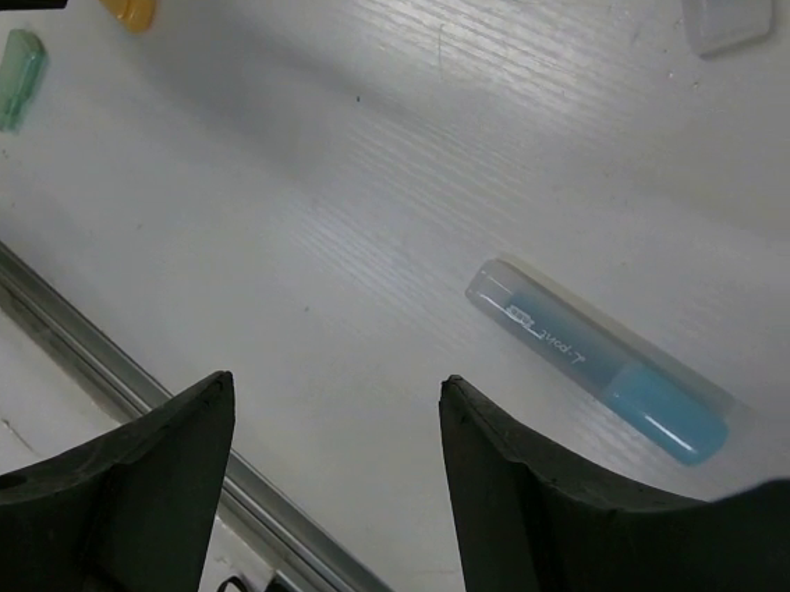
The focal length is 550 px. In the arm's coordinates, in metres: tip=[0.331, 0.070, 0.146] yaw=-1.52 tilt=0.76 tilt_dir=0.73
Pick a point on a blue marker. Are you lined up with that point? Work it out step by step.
Blue marker: at (655, 403)
Going straight down, the gripper lands at: (483, 287)
Error right in the image: about 0.077 m
Error up in the image: about -0.037 m
Image right, in the arm's axes = (cos(yaw), sin(yaw)) = (cos(-1.52), sin(-1.52)) = (0.051, -0.999)
Image up, in the arm's axes = (-sin(yaw), cos(yaw)) = (0.999, 0.051)
Move = error right * image right + error up * image up = 0.077 * (0.051, -0.999) + (-0.037) * (0.999, 0.051) = (-0.033, -0.079) m
New position = tip + move = (0.331, 0.070) + (-0.033, -0.079) = (0.298, -0.009) m
Length of the move = sqrt((-0.033)^2 + (-0.079)^2) = 0.086 m
Lined up (within 0.02 m)? 0.086 >= 0.02, so no
